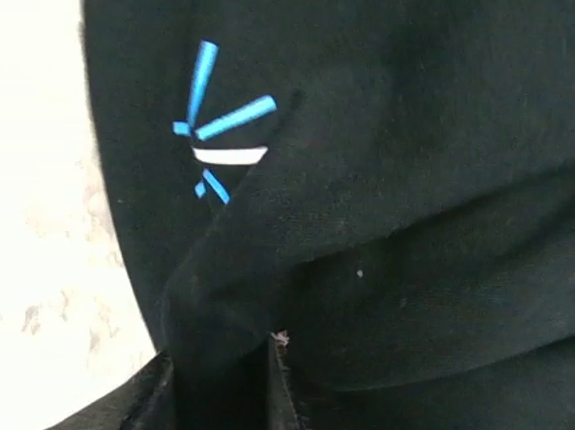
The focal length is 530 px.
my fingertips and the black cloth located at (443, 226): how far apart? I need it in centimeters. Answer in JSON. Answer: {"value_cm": 6.8}
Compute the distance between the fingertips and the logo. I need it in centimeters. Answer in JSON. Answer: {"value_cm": 6.7}
